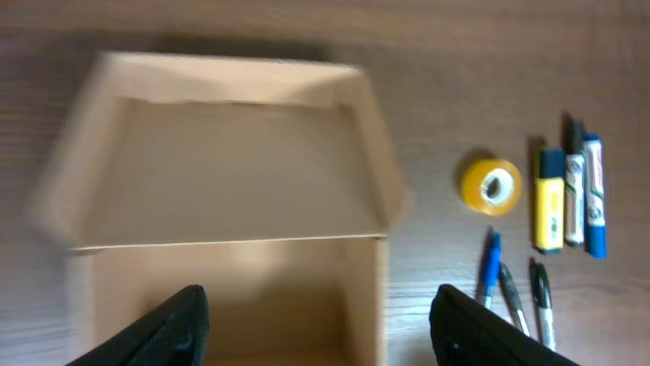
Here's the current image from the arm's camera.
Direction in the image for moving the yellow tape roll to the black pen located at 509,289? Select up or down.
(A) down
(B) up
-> (A) down
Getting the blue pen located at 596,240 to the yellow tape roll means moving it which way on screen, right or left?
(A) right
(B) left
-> (B) left
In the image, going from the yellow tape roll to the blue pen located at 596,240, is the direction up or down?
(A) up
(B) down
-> (B) down
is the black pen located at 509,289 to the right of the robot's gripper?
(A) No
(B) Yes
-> (B) Yes
